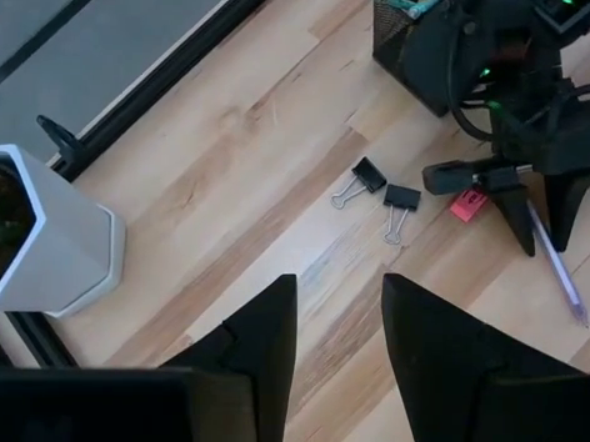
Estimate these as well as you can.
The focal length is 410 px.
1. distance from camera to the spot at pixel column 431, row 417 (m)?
0.075 m.
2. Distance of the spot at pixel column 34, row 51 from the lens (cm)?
165.3 cm.
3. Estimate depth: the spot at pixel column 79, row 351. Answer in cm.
41.7 cm.
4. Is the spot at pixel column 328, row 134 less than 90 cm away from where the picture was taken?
Yep.
